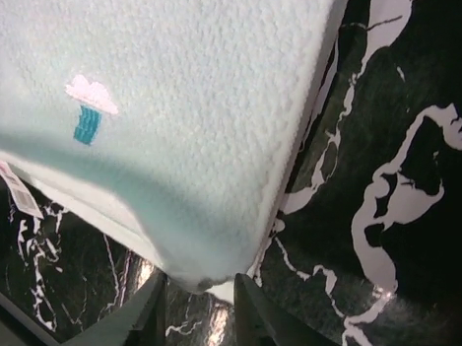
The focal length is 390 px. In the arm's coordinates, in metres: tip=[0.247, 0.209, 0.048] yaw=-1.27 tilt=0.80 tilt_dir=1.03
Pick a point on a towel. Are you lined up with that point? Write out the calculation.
Towel: at (152, 108)
Going straight down, the gripper lands at: (238, 258)
Error right in the picture ≈ -0.044 m
Error up in the picture ≈ 0.065 m
Picture right, in the arm's axes = (cos(yaw), sin(yaw)) = (cos(-1.27), sin(-1.27)) = (0.296, -0.955)
Picture up, in the arm's axes = (-sin(yaw), cos(yaw)) = (0.955, 0.296)
Move = error right × picture right + error up × picture up = -0.044 × (0.296, -0.955) + 0.065 × (0.955, 0.296) = (0.049, 0.061) m
Target = tip + move = (0.247, 0.209) + (0.049, 0.061) = (0.296, 0.270) m
Distance to move = √(0.049² + 0.061²) = 0.078 m
Lined up (within 0.02 m)? 0.078 ≥ 0.02, so no
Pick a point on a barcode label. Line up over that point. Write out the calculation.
Barcode label: at (25, 200)
Going straight down, the gripper lands at: (238, 258)
Error right in the picture ≈ -0.177 m
Error up in the picture ≈ 0.005 m
Picture right, in the arm's axes = (cos(yaw), sin(yaw)) = (cos(-1.27), sin(-1.27)) = (0.296, -0.955)
Picture up, in the arm's axes = (-sin(yaw), cos(yaw)) = (0.955, 0.296)
Move = error right × picture right + error up × picture up = -0.177 × (0.296, -0.955) + 0.005 × (0.955, 0.296) = (-0.048, 0.171) m
Target = tip + move = (0.247, 0.209) + (-0.048, 0.171) = (0.199, 0.380) m
Distance to move = √((-0.048)² + 0.171²) = 0.178 m
Lined up before the move (within 0.02 m)? 0.178 ≥ 0.02, so no
